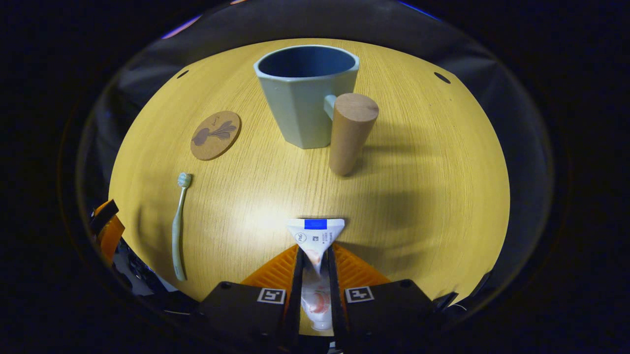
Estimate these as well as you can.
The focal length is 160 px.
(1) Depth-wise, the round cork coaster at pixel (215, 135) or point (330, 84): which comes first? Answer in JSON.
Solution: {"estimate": "point (330, 84)"}
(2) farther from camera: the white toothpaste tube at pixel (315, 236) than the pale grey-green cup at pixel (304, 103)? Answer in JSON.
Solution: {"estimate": true}
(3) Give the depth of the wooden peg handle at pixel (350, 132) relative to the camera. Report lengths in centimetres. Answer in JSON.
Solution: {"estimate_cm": 7.7}
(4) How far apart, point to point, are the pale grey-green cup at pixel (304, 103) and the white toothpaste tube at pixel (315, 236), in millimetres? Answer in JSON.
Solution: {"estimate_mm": 119}
